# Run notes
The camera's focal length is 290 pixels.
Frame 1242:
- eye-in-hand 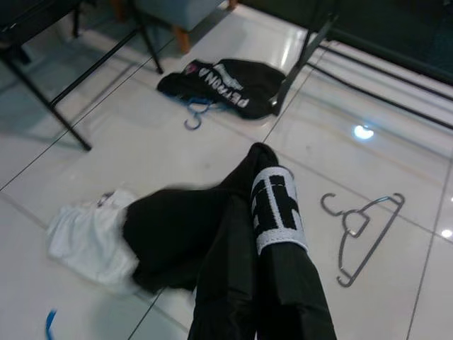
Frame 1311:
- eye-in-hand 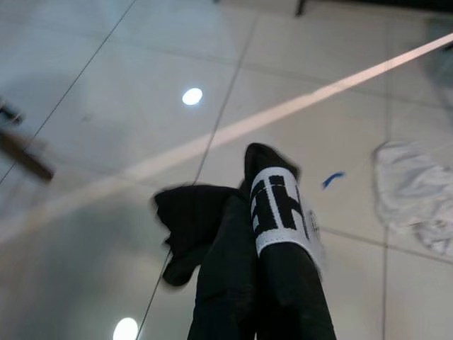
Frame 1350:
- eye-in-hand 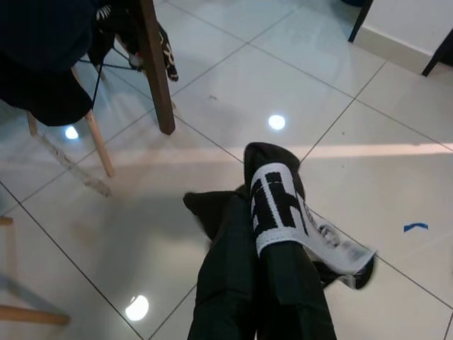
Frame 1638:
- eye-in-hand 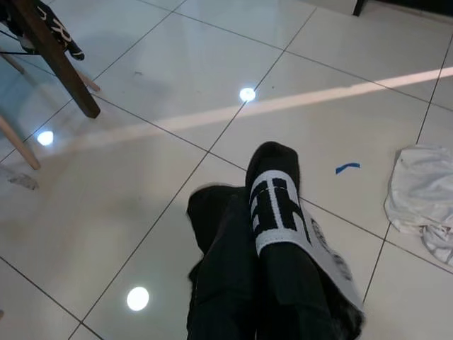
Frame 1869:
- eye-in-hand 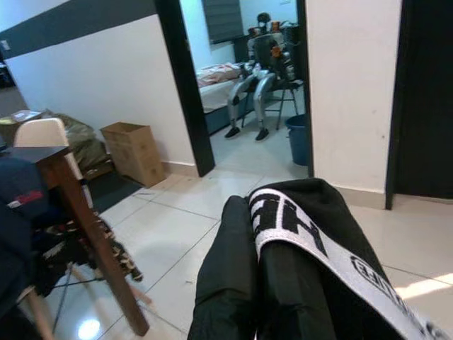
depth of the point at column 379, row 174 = 126.5 centimetres
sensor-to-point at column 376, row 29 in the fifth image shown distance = 103.7 centimetres
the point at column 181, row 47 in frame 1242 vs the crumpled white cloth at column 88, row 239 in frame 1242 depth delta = 33.0 centimetres
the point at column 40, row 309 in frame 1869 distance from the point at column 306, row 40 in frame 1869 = 130.5 centimetres
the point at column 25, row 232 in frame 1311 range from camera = 79.7 centimetres
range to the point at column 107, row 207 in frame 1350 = 85.9 centimetres
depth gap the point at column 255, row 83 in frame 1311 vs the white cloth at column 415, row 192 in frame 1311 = 20.2 centimetres
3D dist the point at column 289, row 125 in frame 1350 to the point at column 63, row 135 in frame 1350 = 79.9 centimetres
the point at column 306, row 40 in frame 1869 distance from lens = 118.8 centimetres
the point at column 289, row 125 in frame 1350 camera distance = 107.0 centimetres
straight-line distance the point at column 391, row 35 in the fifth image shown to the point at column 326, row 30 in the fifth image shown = 23.7 centimetres
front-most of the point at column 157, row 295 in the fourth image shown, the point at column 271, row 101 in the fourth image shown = The point at column 157, row 295 in the fourth image shown
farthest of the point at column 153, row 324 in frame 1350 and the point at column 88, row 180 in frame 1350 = The point at column 88, row 180 in frame 1350
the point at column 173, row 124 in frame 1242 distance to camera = 96.5 centimetres
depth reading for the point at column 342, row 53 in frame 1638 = 112.2 centimetres
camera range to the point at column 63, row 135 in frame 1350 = 97.4 centimetres
